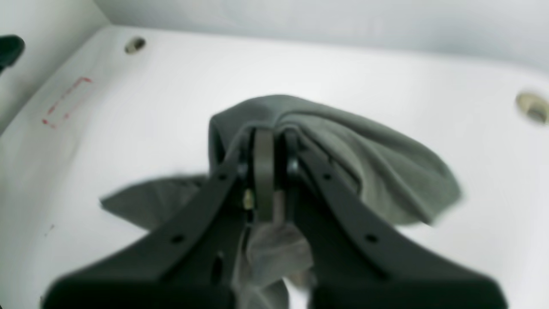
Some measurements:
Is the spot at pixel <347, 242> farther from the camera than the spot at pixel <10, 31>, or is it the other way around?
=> spot at pixel <10, 31>
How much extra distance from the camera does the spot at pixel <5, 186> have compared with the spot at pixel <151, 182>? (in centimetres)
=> 7.4
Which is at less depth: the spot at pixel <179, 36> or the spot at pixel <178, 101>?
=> spot at pixel <178, 101>
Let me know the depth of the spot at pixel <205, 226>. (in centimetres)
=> 6.4
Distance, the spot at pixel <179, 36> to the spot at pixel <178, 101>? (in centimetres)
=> 24.9
